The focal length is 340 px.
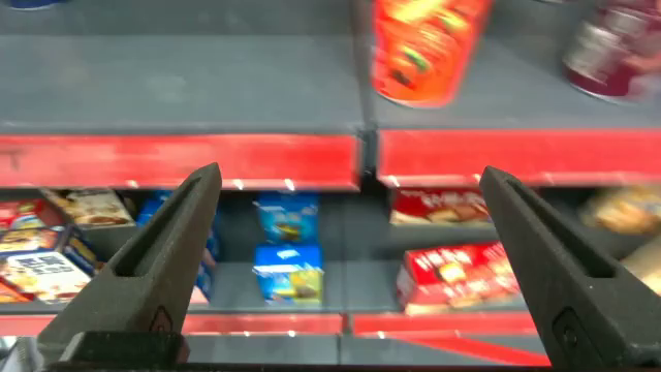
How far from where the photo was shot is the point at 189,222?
0.092 m

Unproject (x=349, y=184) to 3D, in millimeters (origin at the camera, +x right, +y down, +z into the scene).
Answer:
(17, -1, 283)

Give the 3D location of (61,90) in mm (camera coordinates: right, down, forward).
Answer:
(-234, -83, 294)

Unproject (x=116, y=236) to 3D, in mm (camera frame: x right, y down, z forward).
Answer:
(-433, 104, 684)

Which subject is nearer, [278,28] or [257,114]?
[257,114]

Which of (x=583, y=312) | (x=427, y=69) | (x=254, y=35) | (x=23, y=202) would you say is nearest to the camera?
(x=583, y=312)

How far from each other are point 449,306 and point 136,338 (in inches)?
23.84

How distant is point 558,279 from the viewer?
8.1 centimetres

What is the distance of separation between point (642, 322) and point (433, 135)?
8.14 inches

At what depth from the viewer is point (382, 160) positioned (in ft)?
0.889

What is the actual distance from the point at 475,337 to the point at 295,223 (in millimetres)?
405

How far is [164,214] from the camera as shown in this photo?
9.2 centimetres

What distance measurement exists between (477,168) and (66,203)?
73.2cm

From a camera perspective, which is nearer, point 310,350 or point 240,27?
point 240,27

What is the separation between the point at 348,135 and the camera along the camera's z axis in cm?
26.5

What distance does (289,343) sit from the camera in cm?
66.1

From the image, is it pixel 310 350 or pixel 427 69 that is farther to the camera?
pixel 310 350

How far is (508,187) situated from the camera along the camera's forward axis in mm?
107

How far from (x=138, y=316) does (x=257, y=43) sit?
1.057ft

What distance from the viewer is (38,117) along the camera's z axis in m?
0.272

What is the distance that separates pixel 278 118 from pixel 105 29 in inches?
9.60

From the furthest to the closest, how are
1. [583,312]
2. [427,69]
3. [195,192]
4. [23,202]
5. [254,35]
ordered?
[23,202] → [254,35] → [427,69] → [195,192] → [583,312]

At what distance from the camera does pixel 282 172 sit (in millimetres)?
278
